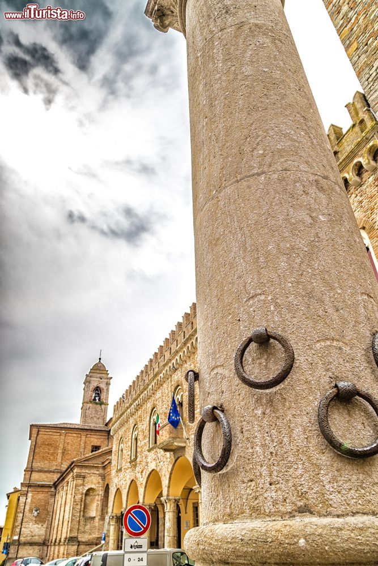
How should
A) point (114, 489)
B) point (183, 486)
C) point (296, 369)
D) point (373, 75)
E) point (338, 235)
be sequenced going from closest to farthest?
point (296, 369) < point (338, 235) < point (373, 75) < point (183, 486) < point (114, 489)

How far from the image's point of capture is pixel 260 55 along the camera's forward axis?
2.26 m

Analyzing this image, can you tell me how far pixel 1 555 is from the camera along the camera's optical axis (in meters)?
44.7

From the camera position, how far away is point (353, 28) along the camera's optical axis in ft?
21.0

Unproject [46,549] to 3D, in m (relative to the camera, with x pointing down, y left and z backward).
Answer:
(24.29, 13.01, -37.16)

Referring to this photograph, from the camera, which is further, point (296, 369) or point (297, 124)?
point (297, 124)

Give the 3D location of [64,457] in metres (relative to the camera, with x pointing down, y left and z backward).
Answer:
(18.19, 13.01, -42.56)

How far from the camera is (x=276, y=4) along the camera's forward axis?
2689 mm

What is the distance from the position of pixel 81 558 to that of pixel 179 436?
7.64 m

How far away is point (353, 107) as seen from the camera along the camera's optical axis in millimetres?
9570

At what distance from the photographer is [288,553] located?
3.66ft

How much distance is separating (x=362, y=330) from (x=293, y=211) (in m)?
0.58

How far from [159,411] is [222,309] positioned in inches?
630

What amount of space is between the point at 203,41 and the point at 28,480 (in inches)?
1815

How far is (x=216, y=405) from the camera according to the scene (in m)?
1.60

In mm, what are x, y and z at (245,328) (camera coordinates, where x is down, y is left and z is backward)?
(180, -224, -1608)

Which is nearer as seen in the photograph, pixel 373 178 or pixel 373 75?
pixel 373 75

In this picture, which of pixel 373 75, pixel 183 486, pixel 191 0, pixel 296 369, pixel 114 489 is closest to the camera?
pixel 296 369

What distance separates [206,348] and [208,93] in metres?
1.50

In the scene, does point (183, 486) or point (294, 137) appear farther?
point (183, 486)

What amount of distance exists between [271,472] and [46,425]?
155 feet

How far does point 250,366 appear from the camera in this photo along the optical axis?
1.51 meters

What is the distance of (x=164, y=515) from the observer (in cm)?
1888
